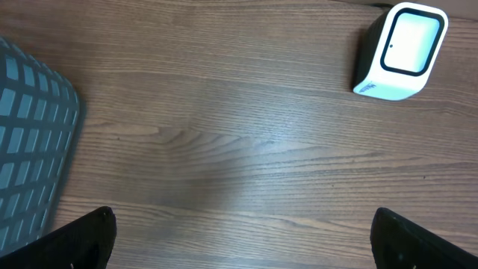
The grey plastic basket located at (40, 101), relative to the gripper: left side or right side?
Left
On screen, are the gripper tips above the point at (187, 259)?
Yes
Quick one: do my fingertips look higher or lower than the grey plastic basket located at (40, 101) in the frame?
Lower
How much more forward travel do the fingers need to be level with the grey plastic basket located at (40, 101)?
About 19.0 centimeters
